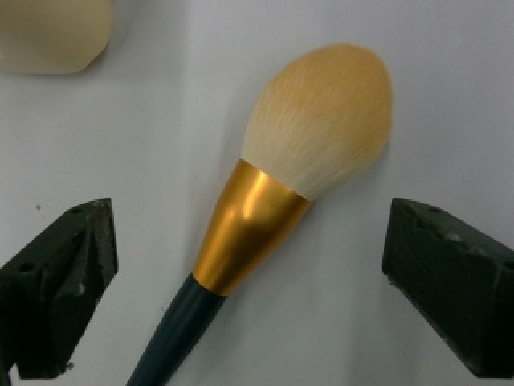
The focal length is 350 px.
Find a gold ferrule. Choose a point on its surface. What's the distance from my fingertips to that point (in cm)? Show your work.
Where the fingertips would meet: at (255, 213), depth ~ 11.2 cm
Gold ferrule: at (259, 211), depth ~ 11.5 cm
Forward = object depth - fingertip depth = 11.5 - 11.2 = 0.3 cm
Right of the fingertips ~ 0.2 cm
Down from the fingertips ~ 0.0 cm
Distance = sqrt(forward**2 + right**2 + down**2) = sqrt(0.3**2 + 0.2**2 + 0.0**2) = 0.4 cm
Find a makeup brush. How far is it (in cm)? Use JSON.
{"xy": [318, 126], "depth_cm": 10.8}
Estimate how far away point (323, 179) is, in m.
0.111
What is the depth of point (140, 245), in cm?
14.3
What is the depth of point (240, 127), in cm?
13.7
